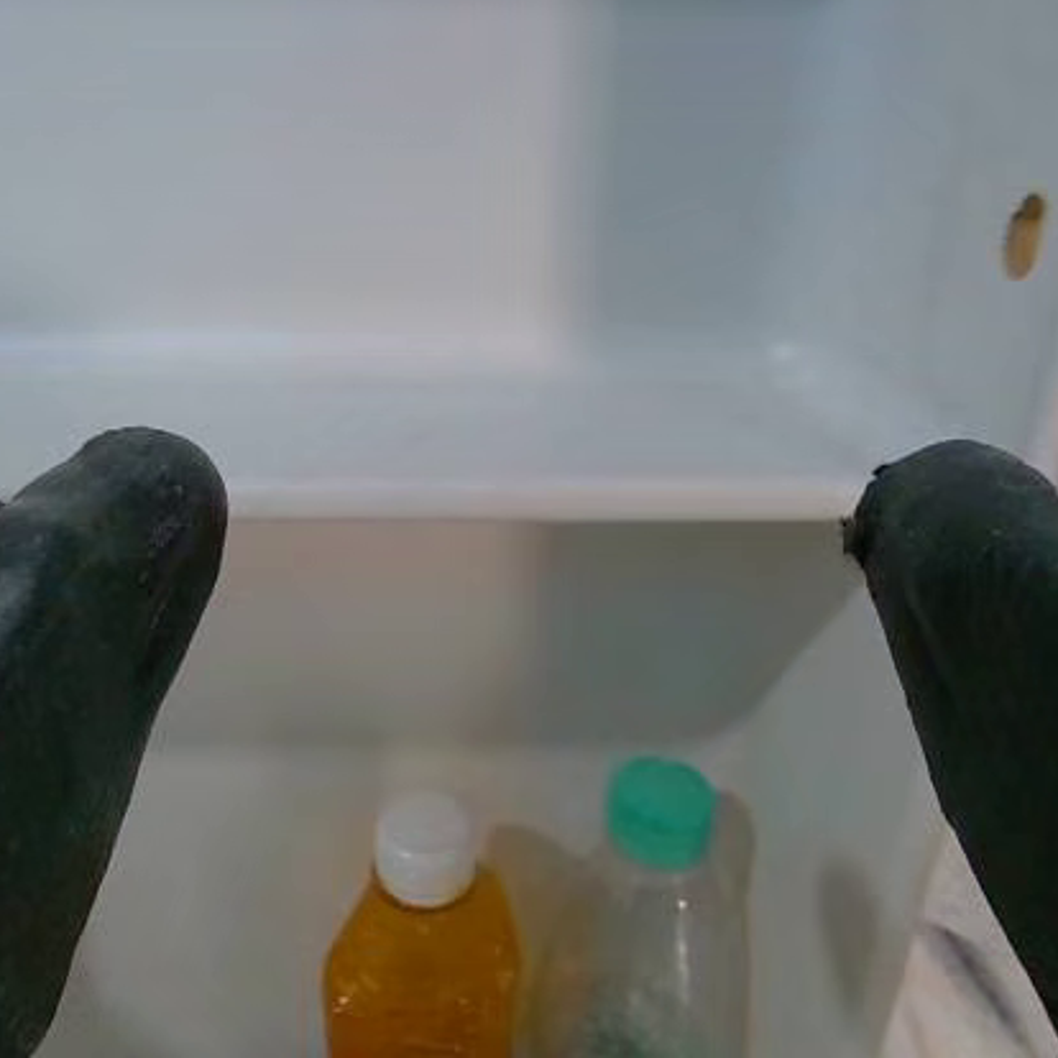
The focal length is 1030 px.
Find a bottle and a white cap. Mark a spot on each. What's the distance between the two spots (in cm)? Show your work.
Bottle: pixel (422, 962), depth ≈ 28.1 cm
White cap: pixel (422, 829), depth ≈ 28.7 cm
Offset across the image ≈ 3.5 cm
Depth offset = 28.7 − 28.1 = 0.6 cm
Distance = √(offset across the image² + depth offset²) = √(3.5² + 0.6²) = 3.6 cm
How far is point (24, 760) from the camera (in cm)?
6.2
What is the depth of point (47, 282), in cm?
23.2
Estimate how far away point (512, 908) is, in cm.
30.1
